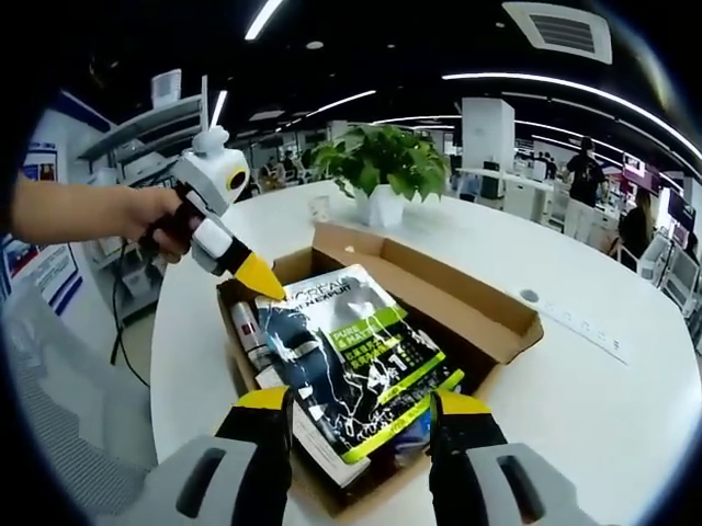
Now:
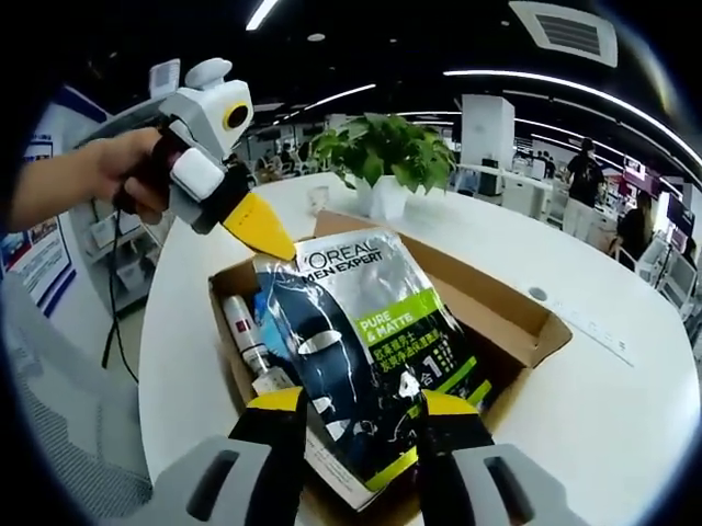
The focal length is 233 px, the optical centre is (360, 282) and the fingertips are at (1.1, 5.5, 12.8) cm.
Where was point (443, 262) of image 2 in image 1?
[434, 268]
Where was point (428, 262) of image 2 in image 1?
[419, 268]
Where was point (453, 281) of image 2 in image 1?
[443, 285]
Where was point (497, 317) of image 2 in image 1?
[485, 319]
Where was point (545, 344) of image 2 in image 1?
[523, 342]
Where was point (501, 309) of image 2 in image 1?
[490, 311]
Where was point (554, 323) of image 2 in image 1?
[535, 323]
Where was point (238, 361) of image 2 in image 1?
[243, 359]
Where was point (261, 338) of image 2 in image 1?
[265, 339]
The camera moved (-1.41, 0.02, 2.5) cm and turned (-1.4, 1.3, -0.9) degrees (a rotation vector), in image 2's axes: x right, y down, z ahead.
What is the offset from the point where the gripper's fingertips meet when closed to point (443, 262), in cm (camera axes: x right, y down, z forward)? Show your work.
Match in image 1: (434, 268)
Lens distortion: too large to triangulate
Depth by eye ≈ 33.2 cm
Right of the camera ≈ 12.5 cm
Down from the camera ≈ -3.0 cm
Offset = (right, down, depth) - fingertips = (12.5, -3.0, 33.2) - (1.1, 5.5, 12.8) = (11.4, -8.5, 20.4) cm
Between the fingers? no
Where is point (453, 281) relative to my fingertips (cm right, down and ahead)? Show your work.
Match in image 1: (443, 285)
Lens distortion: too large to triangulate
Depth by eye ≈ 31.8 cm
Right of the camera ≈ 13.5 cm
Down from the camera ≈ -0.2 cm
Offset = (right, down, depth) - fingertips = (13.5, -0.2, 31.8) - (1.1, 5.5, 12.8) = (12.4, -5.7, 19.0) cm
Between the fingers? no
